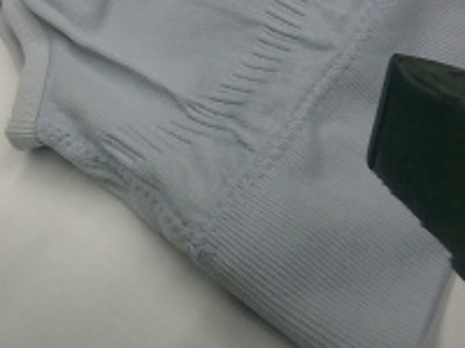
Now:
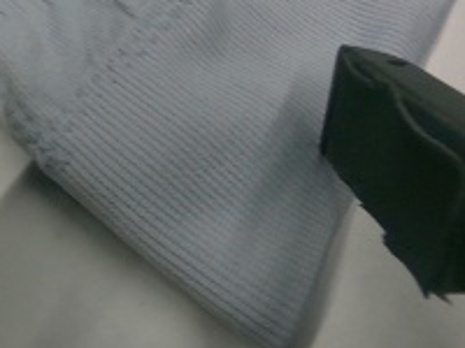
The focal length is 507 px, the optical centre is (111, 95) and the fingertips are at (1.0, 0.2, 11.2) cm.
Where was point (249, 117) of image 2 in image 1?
[348, 221]
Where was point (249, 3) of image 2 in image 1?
[340, 138]
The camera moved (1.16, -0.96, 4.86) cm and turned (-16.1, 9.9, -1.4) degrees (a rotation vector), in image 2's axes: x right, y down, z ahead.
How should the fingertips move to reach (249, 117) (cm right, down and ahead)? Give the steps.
Match in image 1: (348, 221)
Lens distortion: small
Corrected for the turn = (348, 221) rotated by (16.1, -9.9, 1.4) degrees = (242, 77)
Parallax in y = 77 − 117 = -40 px
Pixels from centre = 77 − 95 = -18 px
Depth = (focal length × move down − pixels from centre × move ahead) ÷ parallax = (507 × (-0.96) − (-18) × 4.86) ÷ (-40) = (-486.72 − (-87.48)) ÷ (-40) = -399.24 ÷ (-40) = 10.0 cm
Right of the camera = (x − centre x) × depth ÷ focal length = (249 − 111) × 10.0 ÷ 507 = 2.7 cm
Down from the camera = (y − centre y) × depth ÷ focal length = (117 − 95) × 10.0 ÷ 507 = 0.4 cm
Offset = (right, down, depth) − fingertips = (2.7, 0.4, 10.0) − (1.0, 0.2, 11.2) = (1.7, 0.2, -1.2) cm
Between the fingers? yes
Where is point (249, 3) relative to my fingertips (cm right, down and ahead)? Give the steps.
Match in image 1: (340, 138)
Lens distortion: small
Corrected for the turn = (340, 138) rotated by (16.1, -9.9, 1.4) degrees = (244, 0)
Parallax in x = 244 − 249 = -5 px, too small to triangulate
Depth ≈ 11.9 cm
Right of the camera = (x − centre x) × depth ÷ focal length = (249 − 111) × 11.9 ÷ 507 = 3.2 cm
Down from the camera = (y − centre y) × depth ÷ focal length = (3 − 95) × 11.9 ÷ 507 = -2.2 cm
Offset = (right, down, depth) − fingertips = (3.2, -2.2, 11.9) − (1.0, 0.2, 11.2) = (2.2, -2.4, 0.7) cm
Between the fingers? no
